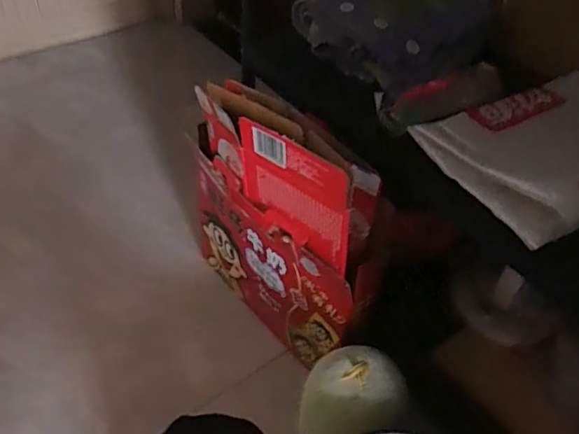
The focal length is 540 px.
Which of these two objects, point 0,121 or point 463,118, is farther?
point 0,121

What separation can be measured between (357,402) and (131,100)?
120.7 cm

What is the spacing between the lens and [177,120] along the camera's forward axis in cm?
152.2

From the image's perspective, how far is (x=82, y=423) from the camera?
2.968 ft

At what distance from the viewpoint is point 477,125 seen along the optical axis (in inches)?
30.10

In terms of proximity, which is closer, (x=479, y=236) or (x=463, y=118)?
(x=463, y=118)

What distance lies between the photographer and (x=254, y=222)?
851 mm

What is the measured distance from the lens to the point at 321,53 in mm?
857

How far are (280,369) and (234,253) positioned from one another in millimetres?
232

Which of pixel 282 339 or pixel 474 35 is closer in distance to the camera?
pixel 474 35

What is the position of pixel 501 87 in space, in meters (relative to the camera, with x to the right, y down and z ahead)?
(0.319, -0.194, 0.811)

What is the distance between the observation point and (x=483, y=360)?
920 mm

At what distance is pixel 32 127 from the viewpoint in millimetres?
1475

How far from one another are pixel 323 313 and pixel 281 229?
155mm

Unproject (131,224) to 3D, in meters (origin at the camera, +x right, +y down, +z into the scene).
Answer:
(-0.369, 0.017, 1.248)

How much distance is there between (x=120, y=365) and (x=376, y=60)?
70.1 centimetres

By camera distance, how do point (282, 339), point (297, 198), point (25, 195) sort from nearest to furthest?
point (297, 198) → point (282, 339) → point (25, 195)

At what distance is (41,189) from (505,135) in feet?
3.707

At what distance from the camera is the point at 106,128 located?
1.492m

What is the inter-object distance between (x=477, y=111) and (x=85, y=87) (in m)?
1.217

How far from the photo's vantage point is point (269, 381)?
0.971 metres

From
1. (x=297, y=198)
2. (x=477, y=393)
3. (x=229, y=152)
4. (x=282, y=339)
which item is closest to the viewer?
(x=297, y=198)

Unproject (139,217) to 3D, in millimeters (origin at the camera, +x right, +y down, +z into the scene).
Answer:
(-356, 1, 1265)
